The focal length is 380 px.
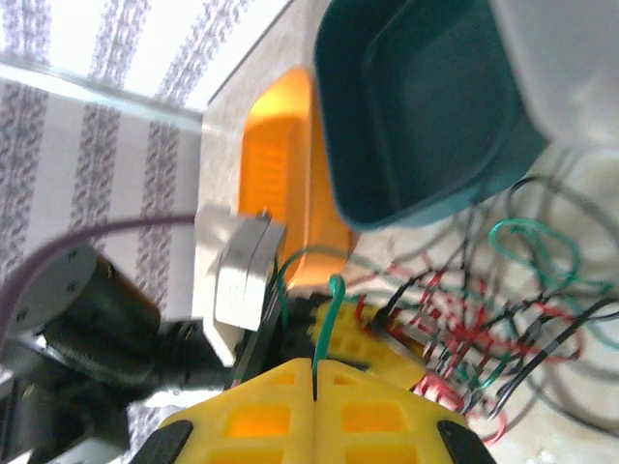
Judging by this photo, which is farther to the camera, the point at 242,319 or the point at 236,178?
the point at 236,178

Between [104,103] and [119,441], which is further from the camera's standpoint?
[104,103]

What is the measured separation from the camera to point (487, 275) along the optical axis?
0.905 feet

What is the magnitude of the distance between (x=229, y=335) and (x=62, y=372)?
0.299ft

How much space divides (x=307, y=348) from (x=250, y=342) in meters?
0.031

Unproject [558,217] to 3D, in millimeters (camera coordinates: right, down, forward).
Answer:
(159, -12, 242)

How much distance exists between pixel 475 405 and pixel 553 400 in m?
0.054

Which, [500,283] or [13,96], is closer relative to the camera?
[500,283]

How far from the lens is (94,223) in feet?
2.559

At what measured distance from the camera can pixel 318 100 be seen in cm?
36.5

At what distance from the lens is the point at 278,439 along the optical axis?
59 millimetres

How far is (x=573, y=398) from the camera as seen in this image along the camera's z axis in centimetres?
22.3

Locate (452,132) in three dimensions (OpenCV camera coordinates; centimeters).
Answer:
(11.7, -8.5, 31.1)

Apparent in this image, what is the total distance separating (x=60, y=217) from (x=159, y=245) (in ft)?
0.643

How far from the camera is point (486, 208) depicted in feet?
0.928

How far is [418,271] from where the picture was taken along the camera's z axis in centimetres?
32.8

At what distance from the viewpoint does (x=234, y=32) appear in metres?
0.675
